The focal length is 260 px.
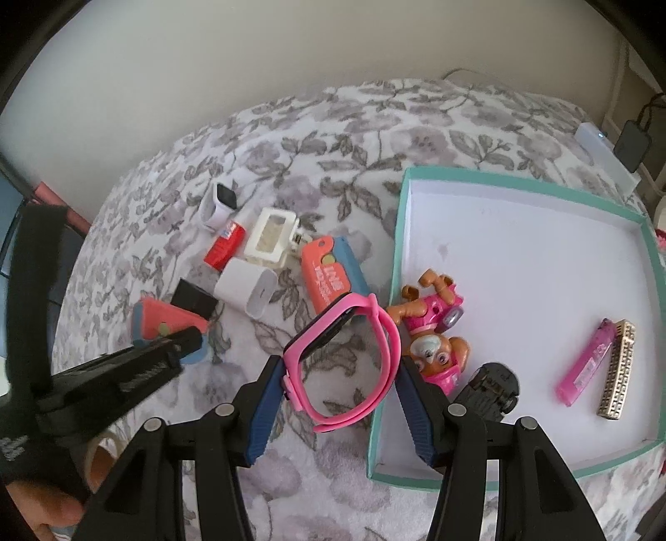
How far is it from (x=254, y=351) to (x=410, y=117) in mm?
323

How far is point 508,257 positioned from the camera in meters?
0.172

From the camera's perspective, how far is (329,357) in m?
0.187

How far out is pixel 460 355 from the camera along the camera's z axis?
0.437ft

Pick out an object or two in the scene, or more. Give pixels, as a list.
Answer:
- pink watch band [354, 362]

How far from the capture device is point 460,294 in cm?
17.4

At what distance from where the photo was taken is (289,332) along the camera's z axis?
203mm

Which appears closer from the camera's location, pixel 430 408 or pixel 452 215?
pixel 430 408

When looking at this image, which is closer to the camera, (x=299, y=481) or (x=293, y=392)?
(x=293, y=392)

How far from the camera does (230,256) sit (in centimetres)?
24.7

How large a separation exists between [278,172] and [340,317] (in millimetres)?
236

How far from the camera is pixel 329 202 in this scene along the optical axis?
0.238 meters

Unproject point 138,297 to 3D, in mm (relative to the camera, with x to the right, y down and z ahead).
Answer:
(-280, 6, 281)

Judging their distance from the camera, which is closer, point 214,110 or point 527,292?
point 527,292

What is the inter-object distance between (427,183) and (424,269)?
8.0cm

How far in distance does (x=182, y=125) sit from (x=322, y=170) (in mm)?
505

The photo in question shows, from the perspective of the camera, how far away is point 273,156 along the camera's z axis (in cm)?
29.5

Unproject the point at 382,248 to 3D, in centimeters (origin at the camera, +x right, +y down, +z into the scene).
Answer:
(3.7, -3.7, 20.7)
